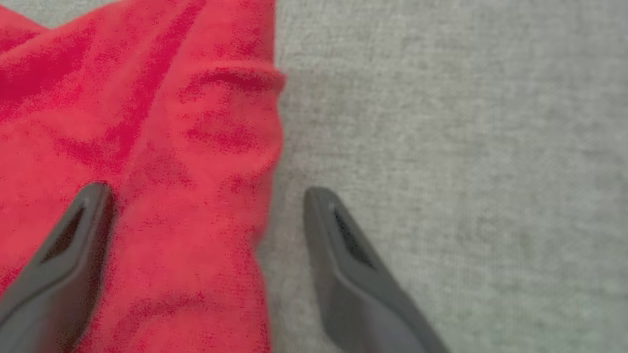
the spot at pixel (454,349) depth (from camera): 8.4 centimeters.
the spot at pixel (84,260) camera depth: 7.8 centimeters.
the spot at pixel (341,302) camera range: 8.3 centimeters.
